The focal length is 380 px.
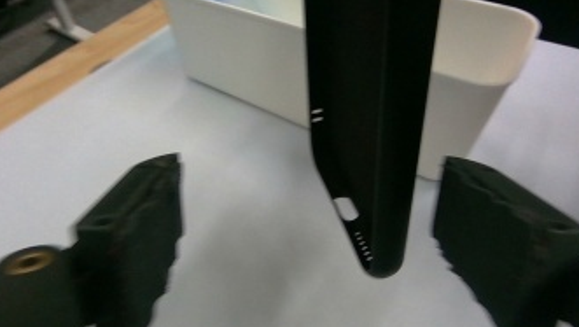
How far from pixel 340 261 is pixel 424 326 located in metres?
0.060

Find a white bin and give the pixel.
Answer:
(466,72)

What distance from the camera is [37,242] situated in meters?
0.254

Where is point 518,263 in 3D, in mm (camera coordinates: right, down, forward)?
(43, 19, 72)

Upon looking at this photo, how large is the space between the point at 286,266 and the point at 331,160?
0.101 meters

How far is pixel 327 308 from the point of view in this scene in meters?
0.225

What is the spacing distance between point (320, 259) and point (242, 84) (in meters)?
0.166

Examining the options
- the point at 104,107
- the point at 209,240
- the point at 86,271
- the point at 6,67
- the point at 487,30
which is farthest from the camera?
the point at 6,67

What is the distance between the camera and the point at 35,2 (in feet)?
6.106

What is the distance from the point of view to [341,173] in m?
0.162

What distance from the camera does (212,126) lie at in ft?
1.078

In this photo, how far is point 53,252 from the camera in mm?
64

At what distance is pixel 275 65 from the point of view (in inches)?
11.34

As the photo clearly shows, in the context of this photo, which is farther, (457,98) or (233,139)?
(233,139)

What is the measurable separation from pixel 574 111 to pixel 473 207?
0.335m

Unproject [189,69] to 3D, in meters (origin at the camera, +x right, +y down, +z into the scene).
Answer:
(-0.094, -0.089, 0.356)

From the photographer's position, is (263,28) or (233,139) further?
(233,139)

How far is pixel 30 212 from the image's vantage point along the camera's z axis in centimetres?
27.0
